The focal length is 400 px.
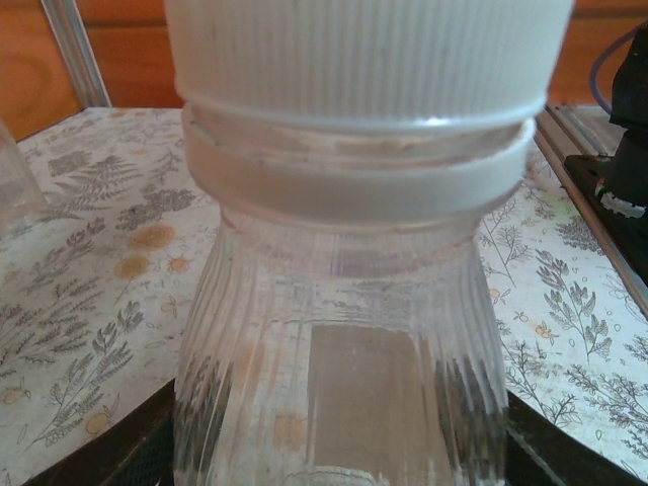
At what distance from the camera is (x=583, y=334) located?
0.252 metres

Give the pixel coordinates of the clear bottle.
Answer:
[338, 405]

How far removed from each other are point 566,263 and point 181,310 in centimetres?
29.6

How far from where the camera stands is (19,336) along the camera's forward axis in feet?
0.877

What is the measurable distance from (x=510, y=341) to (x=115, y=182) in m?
0.427

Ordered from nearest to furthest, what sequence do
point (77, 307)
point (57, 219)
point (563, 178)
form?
point (77, 307)
point (57, 219)
point (563, 178)

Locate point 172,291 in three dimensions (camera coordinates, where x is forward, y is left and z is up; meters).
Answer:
(0.300, 0.116, -0.037)

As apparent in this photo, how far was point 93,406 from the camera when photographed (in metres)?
0.224

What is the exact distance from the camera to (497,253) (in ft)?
1.057

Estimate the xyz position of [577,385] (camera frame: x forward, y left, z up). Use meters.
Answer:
(0.224, -0.145, -0.082)

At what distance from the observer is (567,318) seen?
26.4 cm

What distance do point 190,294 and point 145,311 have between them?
0.033 meters

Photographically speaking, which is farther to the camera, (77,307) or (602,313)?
(77,307)

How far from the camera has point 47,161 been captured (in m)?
0.503

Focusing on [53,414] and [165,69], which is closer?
[53,414]

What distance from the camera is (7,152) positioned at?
34.9 centimetres

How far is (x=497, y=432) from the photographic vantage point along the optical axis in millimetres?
65

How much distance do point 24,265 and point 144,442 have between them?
0.354 metres
